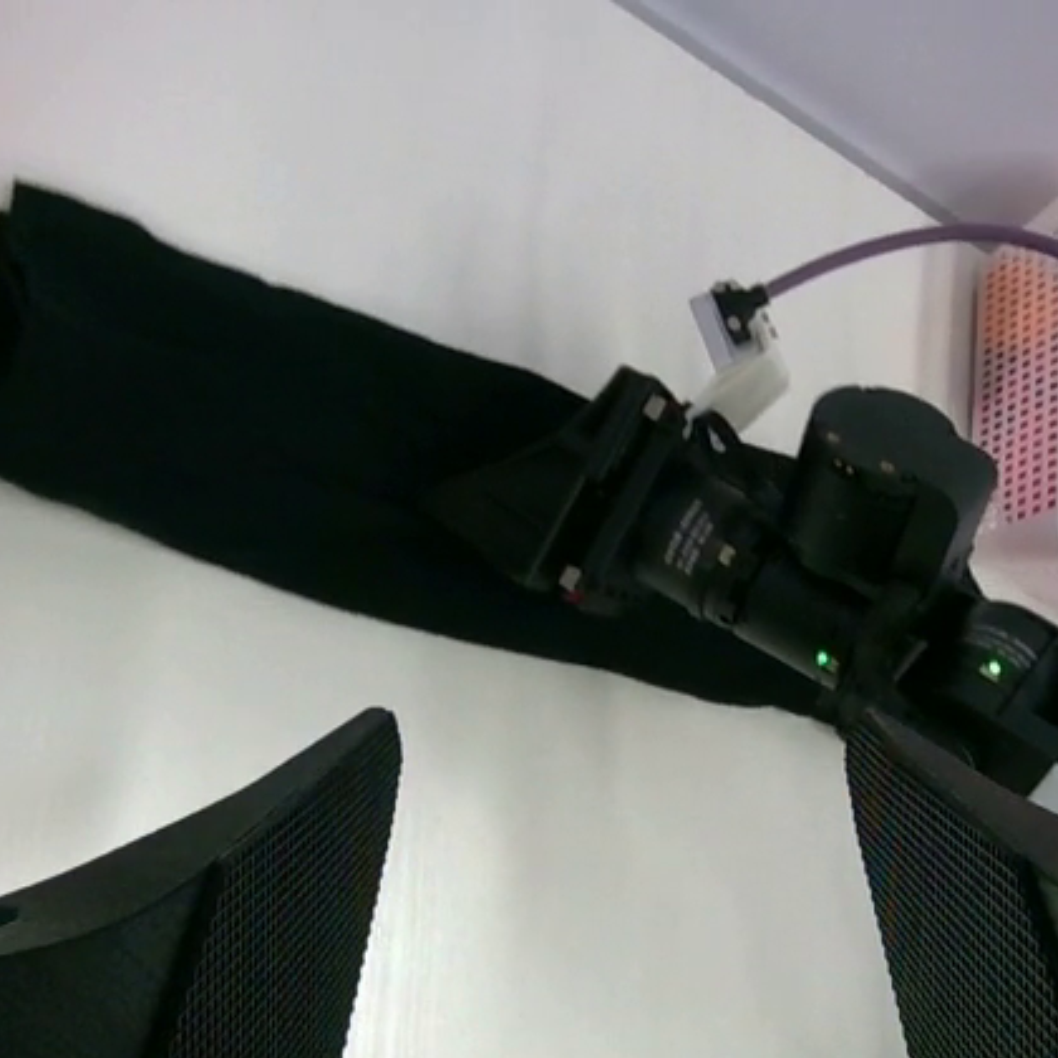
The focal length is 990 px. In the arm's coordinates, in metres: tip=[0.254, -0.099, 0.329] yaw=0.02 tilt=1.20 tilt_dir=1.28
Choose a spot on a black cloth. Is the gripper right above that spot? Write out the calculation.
Black cloth: at (233, 416)
Going straight down, the gripper lands at: (142, 791)
Offset right in the image ≈ 0.018 m
Offset up in the image ≈ 0.160 m
Image right, in the arm's axes = (cos(yaw), sin(yaw)) = (cos(0.02), sin(0.02)) = (1.000, 0.020)
Image up, in the arm's axes = (-sin(yaw), cos(yaw)) = (-0.020, 1.000)
Move = offset right × image right + offset up × image up = 0.018 × (1.000, 0.020) + 0.160 × (-0.020, 1.000) = (0.015, 0.160) m
New position = tip + move = (0.254, -0.099) + (0.015, 0.160) = (0.269, 0.061) m
Length of the move = √(0.015² + 0.160²) = 0.161 m
Lined up (within 0.02 m)? 0.161 ≥ 0.02, so no
